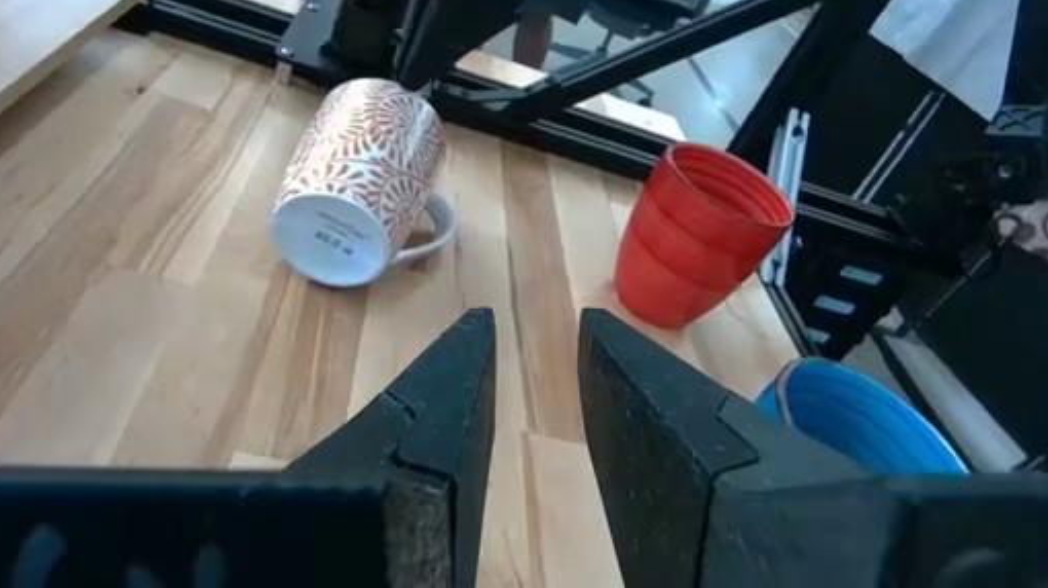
> Teleop here, how wide is the red mug at 714,214 so I can set the jaws (centimeters)?
8.0 cm
> the red mug at 714,214 or the blue mug at 822,399 nearer to camera
the blue mug
> Estimate the camera's range to the patterned mug at 358,196. Measure in centimeters.
33.1 cm
> If you measured the red mug at 714,214 with a tape, what would you get along its longest side (centimeters)?
12.2 cm
